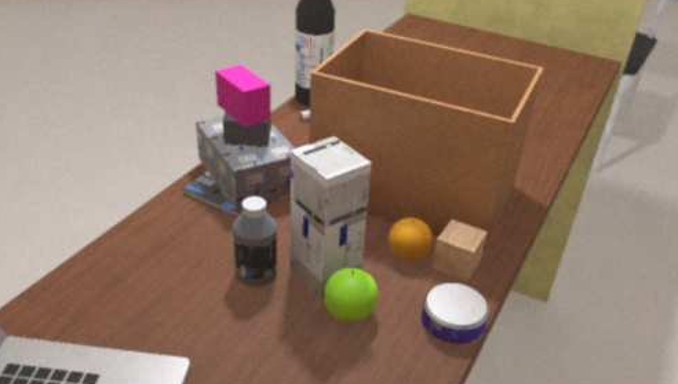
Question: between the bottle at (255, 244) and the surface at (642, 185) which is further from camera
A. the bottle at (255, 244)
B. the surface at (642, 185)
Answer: B

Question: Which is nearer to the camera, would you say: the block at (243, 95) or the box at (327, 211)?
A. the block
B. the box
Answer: B

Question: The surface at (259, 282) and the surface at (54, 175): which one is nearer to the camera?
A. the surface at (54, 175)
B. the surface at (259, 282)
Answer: B

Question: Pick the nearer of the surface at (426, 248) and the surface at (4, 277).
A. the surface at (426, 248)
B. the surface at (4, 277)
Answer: A

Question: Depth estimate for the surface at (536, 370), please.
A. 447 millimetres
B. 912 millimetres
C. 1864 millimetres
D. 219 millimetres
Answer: C

